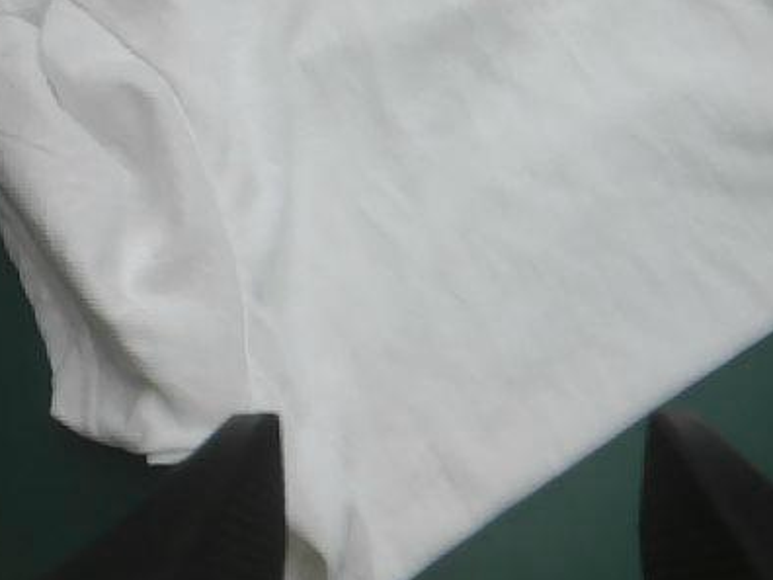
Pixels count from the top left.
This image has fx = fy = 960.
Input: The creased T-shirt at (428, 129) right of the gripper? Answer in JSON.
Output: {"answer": false}
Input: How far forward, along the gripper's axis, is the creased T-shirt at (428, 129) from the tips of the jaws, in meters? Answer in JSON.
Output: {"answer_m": 0.277}
